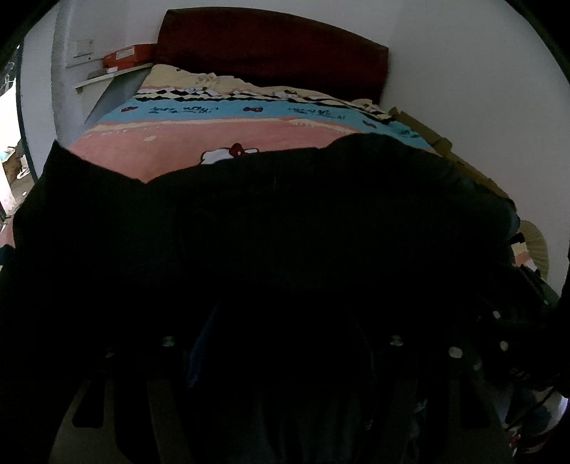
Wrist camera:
distance from the surface at (381, 75) to the bed seen at (214, 132) ... 1338 millimeters
depth of the surface at (258, 59) ... 888 millimeters
the surface at (456, 153) distance from viewpoint ... 743 millimeters
